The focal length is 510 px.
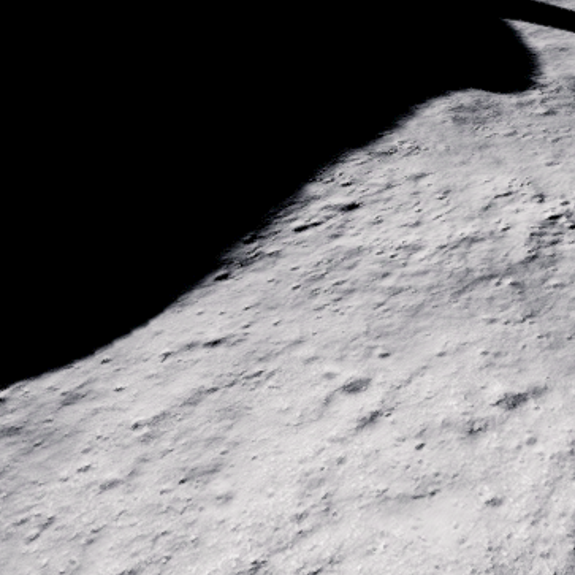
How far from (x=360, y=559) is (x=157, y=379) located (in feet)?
20.8

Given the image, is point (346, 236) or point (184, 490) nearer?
point (184, 490)

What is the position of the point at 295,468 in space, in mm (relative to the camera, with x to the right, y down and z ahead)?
(108, 3704, 11255)

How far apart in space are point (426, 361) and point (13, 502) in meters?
9.88

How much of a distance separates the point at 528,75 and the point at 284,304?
2705 centimetres

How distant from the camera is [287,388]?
42.8 ft

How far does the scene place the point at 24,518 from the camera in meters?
10.3

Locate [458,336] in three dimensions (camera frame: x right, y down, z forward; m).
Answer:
(4.43, 1.20, 14.12)

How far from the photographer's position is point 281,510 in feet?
34.5

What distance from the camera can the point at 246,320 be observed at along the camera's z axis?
15110 millimetres

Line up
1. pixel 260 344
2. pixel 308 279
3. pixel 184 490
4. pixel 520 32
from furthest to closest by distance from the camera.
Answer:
pixel 520 32 > pixel 308 279 > pixel 260 344 > pixel 184 490

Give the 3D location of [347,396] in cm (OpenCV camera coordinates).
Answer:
(138, 253, 1274)

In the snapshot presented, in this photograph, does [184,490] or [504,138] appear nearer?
[184,490]

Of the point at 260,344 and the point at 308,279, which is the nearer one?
the point at 260,344

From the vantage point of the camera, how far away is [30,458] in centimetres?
1134

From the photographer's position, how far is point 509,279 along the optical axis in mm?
15873

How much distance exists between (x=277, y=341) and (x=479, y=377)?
16.6ft

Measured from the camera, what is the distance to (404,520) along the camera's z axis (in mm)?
10265

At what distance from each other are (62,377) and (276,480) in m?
6.27

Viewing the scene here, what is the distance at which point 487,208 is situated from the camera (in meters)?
19.2

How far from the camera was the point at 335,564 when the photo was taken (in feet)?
31.8

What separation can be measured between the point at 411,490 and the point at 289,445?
2.58m

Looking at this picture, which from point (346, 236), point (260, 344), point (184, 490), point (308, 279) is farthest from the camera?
point (346, 236)
